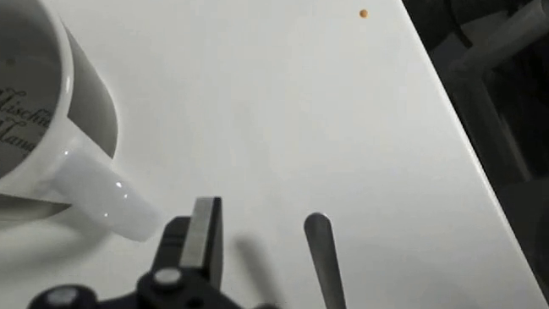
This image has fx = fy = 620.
(1) What's the range from the camera to point (x=172, y=38), in centimeters?
Solution: 30.8
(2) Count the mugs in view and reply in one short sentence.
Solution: There is one mug.
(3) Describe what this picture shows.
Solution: A white mug with dark lettering inside and a metal utensil handle are on a white surface, with part of a dark gripper at the bottom edge.
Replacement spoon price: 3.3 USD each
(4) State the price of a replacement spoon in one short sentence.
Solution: A replacement spoon costs 3.3 USD.
(5) Which is closer: point (x=285, y=260), point (x=214, y=201)?
Solution: point (x=214, y=201)
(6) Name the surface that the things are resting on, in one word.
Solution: Table
(7) distance camera the utensil at (x=326, y=273)
(Unit: centimeters)
Solution: 28.5
